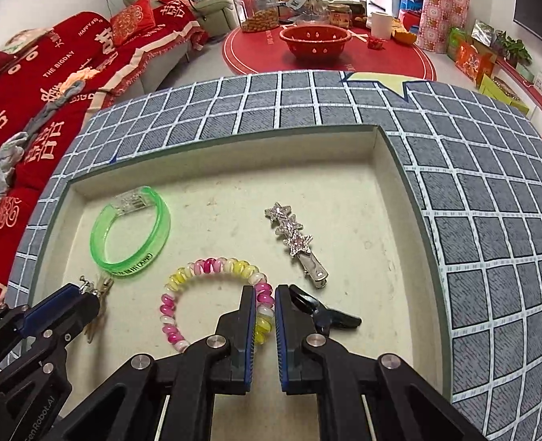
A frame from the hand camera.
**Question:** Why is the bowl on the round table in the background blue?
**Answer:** It isn't blue; it's red.

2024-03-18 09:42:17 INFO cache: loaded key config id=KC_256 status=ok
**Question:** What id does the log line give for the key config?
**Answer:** KC_256

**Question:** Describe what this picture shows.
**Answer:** A black gripper reaches into a pale tray holding a green ring, a beaded bracelet and some hair clips, on a grey grid-patterned surface, with red patterned fabric and a round red table behind it.

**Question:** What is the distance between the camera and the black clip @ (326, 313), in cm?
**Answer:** The camera depth at the black clip @ (326, 313) is 11.5 centimeters.

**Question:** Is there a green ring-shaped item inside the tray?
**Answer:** Yes, there is.

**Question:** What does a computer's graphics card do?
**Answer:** It processes and produces the images that are shown on the screen.

